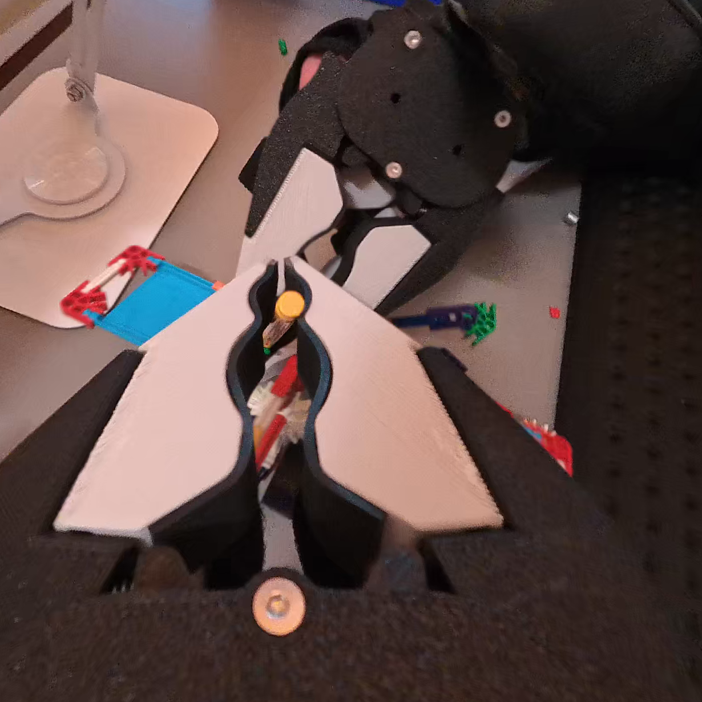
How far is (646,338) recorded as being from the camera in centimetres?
35.1

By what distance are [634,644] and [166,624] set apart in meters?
0.052

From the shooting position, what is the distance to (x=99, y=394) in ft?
0.262

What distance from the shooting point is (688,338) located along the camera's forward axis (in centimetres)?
35.9

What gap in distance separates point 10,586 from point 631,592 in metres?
0.076

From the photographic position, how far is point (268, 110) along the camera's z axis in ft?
1.279

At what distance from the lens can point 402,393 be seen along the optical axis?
0.088 metres

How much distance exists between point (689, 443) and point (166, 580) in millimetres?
356

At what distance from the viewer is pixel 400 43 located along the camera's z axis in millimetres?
155

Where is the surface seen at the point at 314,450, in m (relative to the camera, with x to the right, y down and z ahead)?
(-0.007, 0.015, 0.075)

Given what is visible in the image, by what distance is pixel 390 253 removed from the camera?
0.188 metres

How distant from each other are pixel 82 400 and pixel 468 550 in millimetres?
67

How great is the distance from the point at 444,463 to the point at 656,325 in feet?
1.134

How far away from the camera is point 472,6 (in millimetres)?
102

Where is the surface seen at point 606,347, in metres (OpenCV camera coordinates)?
(0.169, -0.006, 0.342)

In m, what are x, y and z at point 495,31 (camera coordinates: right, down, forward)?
(0.028, -0.065, 0.092)

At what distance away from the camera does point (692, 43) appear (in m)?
0.091
